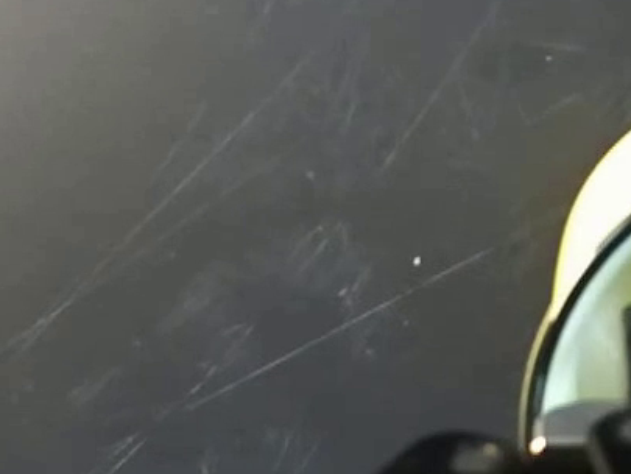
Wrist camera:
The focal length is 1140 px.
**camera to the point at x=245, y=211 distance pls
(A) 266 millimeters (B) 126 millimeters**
(A) 266 millimeters

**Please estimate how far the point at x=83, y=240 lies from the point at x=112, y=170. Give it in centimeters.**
1.8 centimeters.

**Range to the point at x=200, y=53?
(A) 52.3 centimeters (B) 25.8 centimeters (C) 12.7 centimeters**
(B) 25.8 centimeters

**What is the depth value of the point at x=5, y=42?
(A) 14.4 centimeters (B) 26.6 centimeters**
(B) 26.6 centimeters

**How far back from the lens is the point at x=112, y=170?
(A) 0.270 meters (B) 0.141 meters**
(A) 0.270 meters

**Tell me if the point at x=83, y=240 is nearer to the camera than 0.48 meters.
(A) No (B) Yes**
(B) Yes

